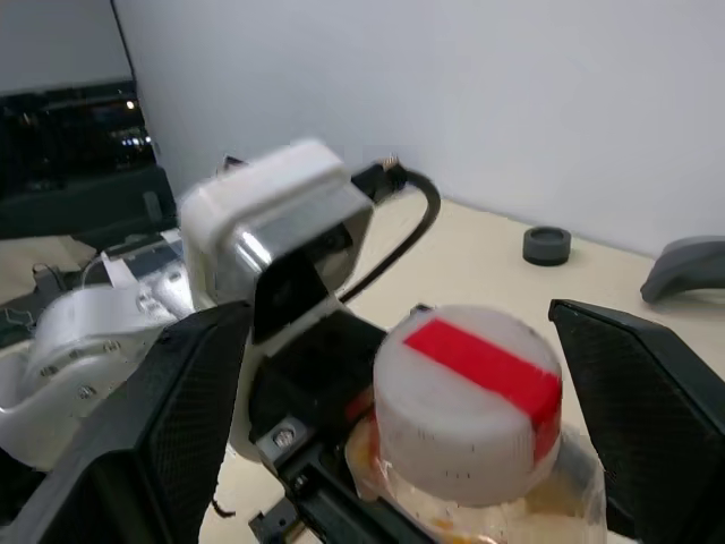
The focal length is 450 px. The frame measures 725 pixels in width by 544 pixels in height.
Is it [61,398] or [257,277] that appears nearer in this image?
[257,277]

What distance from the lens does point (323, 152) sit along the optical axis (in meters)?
0.12

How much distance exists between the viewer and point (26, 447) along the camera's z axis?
7.29 inches

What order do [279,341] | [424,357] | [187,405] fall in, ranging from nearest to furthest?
1. [187,405]
2. [424,357]
3. [279,341]

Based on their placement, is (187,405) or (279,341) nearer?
(187,405)

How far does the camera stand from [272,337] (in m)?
0.14

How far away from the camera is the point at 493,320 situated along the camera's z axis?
10.0 cm

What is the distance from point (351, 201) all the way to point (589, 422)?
7.4 cm

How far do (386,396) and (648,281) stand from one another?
49.4 cm

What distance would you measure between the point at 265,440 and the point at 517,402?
3.03 inches

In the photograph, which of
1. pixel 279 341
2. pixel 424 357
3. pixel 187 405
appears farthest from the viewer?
pixel 279 341

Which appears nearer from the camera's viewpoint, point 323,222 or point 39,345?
point 323,222

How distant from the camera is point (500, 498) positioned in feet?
0.27

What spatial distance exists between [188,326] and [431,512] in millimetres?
63

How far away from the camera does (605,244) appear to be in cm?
62.3

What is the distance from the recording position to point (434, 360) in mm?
92

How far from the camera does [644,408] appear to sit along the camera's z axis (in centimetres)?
7.2

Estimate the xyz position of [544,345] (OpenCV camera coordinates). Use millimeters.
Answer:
(39, 16, 93)

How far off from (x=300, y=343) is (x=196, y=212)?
0.06m

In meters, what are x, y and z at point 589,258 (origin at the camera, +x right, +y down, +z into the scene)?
(0.310, -0.015, 0.596)

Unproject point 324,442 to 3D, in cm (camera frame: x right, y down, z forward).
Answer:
(-0.9, 4.8, 12.6)

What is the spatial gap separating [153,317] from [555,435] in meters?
0.16

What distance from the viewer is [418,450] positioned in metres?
0.08
